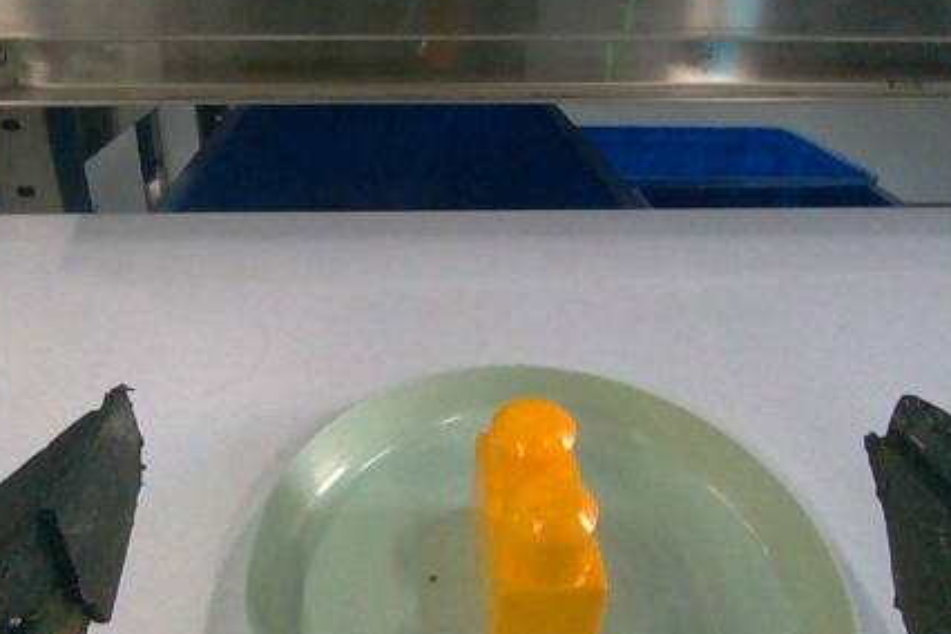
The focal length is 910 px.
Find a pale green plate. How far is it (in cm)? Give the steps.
Pixel: (762, 626)
Edge pixels: (248, 561), (831, 561)
Span in pixels = 831 − 248 = 583 px
Physical span ≈ 18.1 cm
Depth = focal length × physical span ÷ span in pixels = 910 × 18.1 ÷ 583 = 28.3 cm
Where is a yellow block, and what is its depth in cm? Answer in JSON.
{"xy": [539, 543], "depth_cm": 24.6}
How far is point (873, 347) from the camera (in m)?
0.413
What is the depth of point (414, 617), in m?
0.277
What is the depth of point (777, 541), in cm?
29.7
